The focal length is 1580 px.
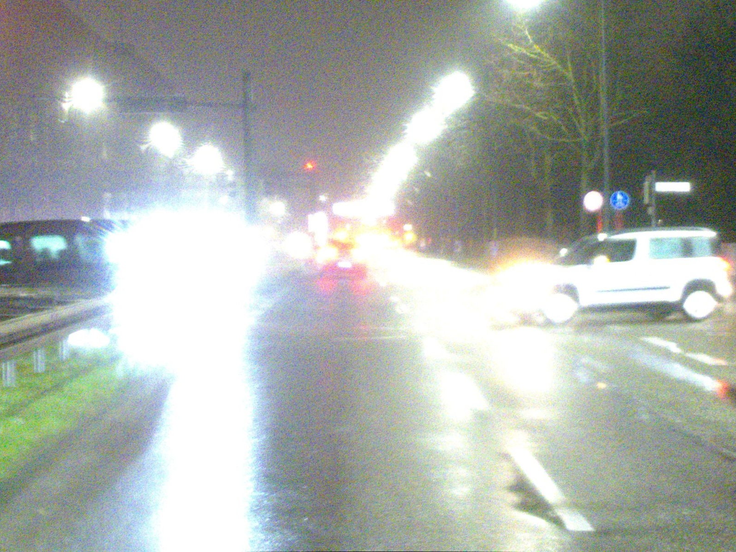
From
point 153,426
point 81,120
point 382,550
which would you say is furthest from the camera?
point 81,120

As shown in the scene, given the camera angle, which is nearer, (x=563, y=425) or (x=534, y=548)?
(x=534, y=548)

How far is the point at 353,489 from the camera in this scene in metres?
9.91

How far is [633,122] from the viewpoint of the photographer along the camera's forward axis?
5608 cm

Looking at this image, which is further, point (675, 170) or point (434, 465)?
point (675, 170)

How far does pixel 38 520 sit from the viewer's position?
8853 mm

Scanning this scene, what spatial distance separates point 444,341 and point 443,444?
11124mm

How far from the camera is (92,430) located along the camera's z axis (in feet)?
38.9

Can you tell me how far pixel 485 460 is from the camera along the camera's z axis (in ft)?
36.8

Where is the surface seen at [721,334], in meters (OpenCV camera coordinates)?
(5.49, 0.90, 24.48)

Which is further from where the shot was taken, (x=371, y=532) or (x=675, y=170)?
(x=675, y=170)

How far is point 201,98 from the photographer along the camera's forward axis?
1793 inches

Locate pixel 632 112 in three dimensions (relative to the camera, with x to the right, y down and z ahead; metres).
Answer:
(9.52, -5.86, 56.62)

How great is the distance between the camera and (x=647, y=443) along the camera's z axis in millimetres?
12122

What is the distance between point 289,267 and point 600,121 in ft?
49.7

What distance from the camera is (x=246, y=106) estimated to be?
4551cm

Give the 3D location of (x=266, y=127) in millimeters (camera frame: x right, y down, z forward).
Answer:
(-2936, -4261, 45398)

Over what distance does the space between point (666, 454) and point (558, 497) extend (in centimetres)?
231

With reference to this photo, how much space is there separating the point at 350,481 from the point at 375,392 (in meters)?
5.86

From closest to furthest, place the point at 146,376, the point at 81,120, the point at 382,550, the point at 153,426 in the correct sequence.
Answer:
the point at 382,550 < the point at 153,426 < the point at 146,376 < the point at 81,120

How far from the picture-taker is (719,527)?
867 centimetres

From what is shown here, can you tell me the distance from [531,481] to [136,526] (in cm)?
303

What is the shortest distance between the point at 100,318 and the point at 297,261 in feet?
88.6
